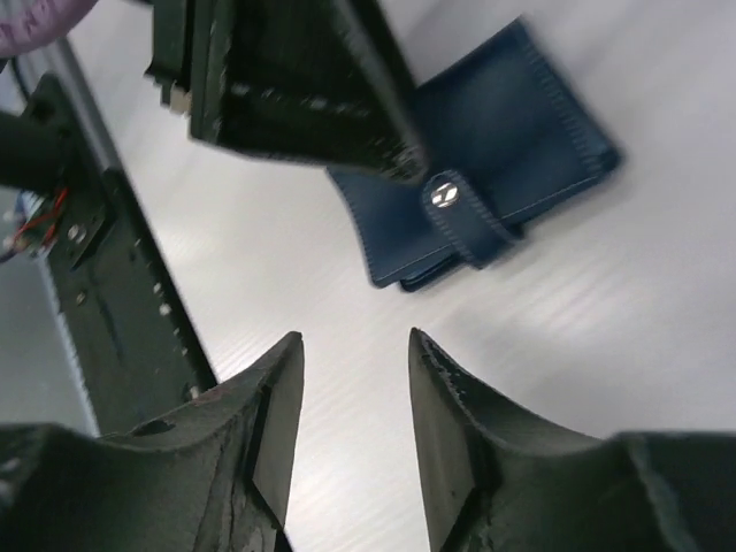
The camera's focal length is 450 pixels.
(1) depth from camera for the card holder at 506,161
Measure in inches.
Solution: Depth: 7.0 inches.
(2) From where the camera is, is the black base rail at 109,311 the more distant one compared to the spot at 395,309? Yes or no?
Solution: yes
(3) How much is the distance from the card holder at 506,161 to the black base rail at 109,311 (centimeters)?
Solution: They're about 31.1 centimeters apart.
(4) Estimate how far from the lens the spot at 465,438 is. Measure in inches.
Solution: 2.7 inches, roughly.
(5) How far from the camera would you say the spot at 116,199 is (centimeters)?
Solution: It's roughly 35.2 centimeters from the lens.
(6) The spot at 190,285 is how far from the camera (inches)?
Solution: 11.9 inches or so.
